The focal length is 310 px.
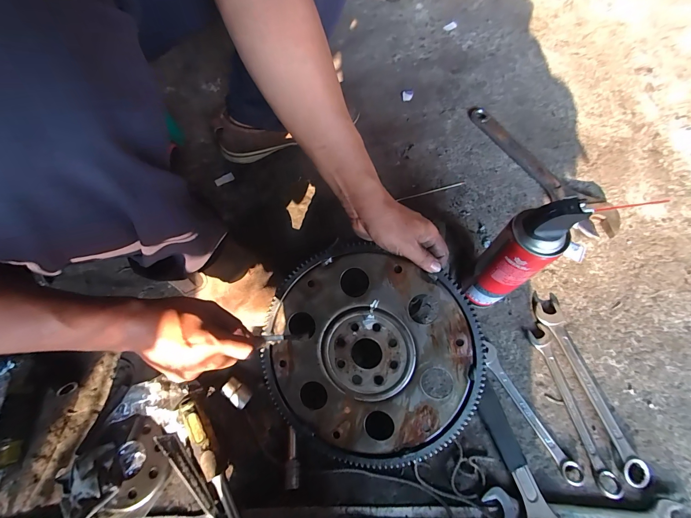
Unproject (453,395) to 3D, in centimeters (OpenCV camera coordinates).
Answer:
(13.9, 17.6, 40.1)

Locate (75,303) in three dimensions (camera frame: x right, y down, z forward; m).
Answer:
(-0.255, 0.042, 0.295)

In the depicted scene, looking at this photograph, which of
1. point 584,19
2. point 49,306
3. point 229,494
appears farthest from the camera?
point 584,19

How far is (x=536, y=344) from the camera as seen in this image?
0.48m

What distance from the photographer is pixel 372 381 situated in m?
0.42

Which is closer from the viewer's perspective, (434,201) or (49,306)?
(49,306)

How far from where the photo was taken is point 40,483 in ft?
1.30

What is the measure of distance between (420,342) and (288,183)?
400 mm

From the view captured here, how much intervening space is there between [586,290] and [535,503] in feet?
1.08

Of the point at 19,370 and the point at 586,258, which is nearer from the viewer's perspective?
the point at 19,370

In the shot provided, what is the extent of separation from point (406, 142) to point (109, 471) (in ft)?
2.38

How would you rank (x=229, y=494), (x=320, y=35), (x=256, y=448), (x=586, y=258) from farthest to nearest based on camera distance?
(x=586, y=258) > (x=256, y=448) > (x=229, y=494) > (x=320, y=35)

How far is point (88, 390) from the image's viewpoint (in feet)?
1.47

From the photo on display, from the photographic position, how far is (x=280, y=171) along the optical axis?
63.1 cm

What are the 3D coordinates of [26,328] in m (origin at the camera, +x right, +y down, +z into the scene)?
(-0.281, 0.061, 0.274)

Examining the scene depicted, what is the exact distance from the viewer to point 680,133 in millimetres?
653

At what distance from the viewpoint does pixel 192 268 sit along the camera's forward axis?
1.155ft

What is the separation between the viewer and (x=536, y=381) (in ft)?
1.53

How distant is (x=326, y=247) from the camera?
57.1cm

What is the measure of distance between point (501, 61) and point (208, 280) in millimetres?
838

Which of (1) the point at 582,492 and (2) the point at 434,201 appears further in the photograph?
(2) the point at 434,201

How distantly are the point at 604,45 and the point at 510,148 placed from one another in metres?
0.47

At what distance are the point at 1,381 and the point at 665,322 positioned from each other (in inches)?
38.99
